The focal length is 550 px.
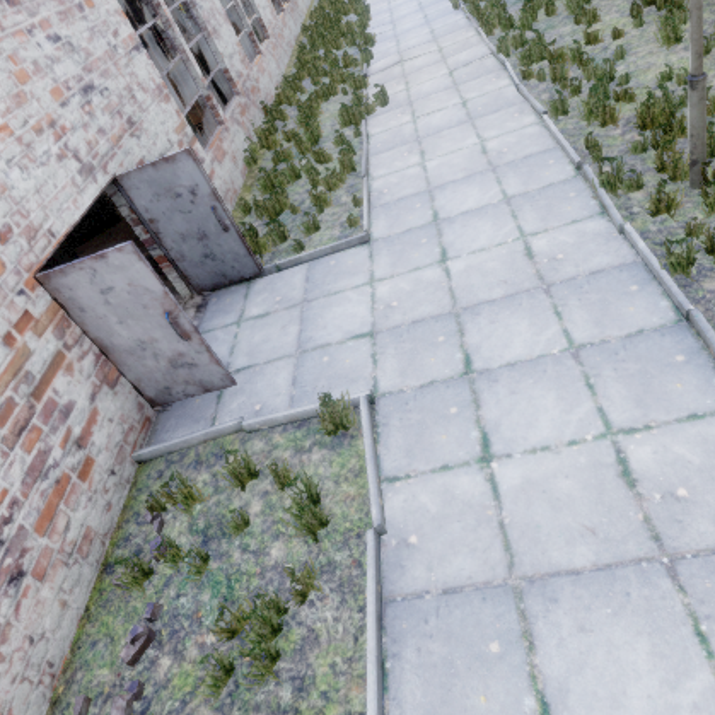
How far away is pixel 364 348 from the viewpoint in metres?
6.39

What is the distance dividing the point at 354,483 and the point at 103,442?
9.28ft

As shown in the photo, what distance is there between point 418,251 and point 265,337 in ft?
7.77

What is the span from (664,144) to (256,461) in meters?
5.92

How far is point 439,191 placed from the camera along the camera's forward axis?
26.9 ft

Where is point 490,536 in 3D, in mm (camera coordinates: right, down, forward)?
(1012, 1333, 4418)

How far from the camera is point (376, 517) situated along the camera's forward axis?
4711mm

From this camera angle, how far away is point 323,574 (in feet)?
15.5

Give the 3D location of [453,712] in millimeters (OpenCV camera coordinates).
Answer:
(595, 2196, 3777)

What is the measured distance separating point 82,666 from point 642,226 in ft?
22.9

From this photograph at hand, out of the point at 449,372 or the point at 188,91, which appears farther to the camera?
the point at 188,91

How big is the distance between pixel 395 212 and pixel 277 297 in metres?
2.27

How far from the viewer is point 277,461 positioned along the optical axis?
5.71 meters

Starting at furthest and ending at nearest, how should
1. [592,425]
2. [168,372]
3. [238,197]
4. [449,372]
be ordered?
1. [238,197]
2. [168,372]
3. [449,372]
4. [592,425]

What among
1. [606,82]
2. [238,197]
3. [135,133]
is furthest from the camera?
[238,197]

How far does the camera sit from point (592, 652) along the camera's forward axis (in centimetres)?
371

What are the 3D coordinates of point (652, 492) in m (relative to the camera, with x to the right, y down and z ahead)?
(2.15, 0.95, 4.20)

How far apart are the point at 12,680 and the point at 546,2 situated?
1455 centimetres

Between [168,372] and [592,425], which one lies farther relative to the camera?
[168,372]

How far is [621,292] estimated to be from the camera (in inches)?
219

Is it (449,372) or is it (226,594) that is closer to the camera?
(226,594)

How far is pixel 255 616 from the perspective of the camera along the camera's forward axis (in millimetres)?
4312

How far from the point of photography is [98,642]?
5057 millimetres
